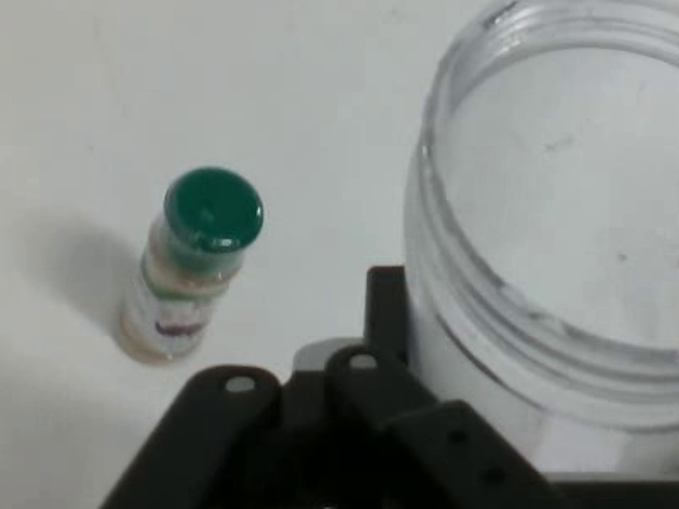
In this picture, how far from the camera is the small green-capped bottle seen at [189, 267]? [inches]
15.2
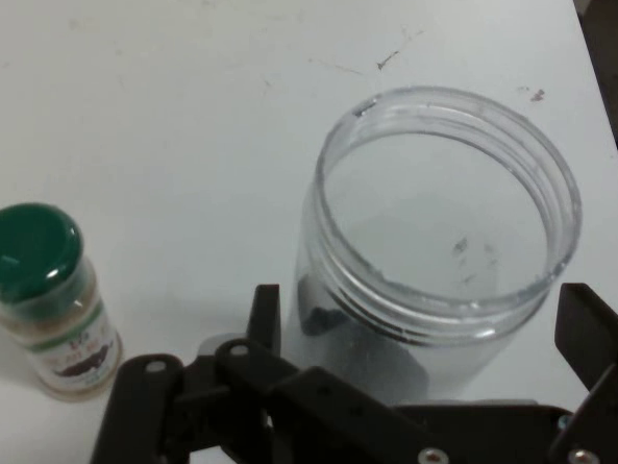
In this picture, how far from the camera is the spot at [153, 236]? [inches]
13.1
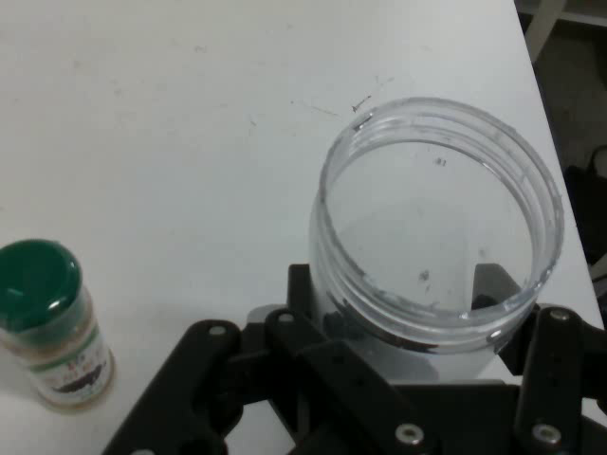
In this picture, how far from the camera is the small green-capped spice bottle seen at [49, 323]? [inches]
8.3
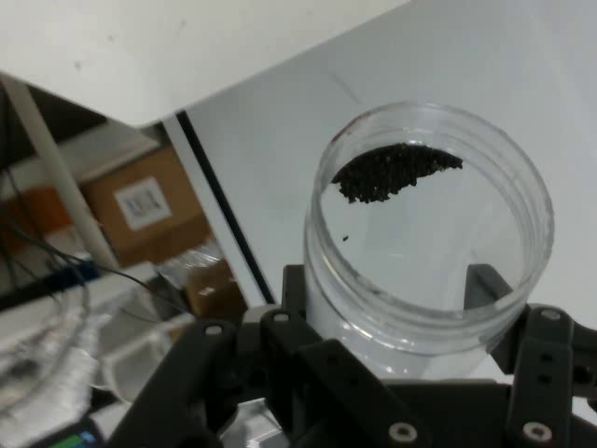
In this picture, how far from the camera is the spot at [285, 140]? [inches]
43.8
